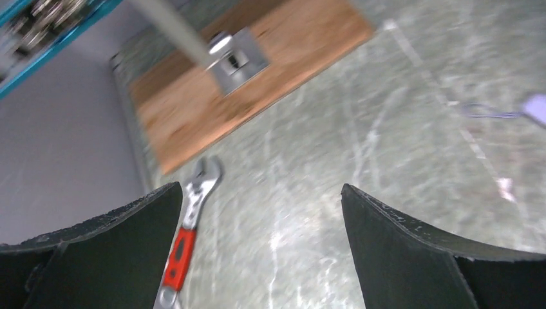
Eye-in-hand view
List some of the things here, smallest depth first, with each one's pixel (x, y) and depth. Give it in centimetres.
- metal bracket: [240, 58], 47.3 cm
- red adjustable wrench: [207, 174], 48.4 cm
- wooden board: [181, 108], 52.6 cm

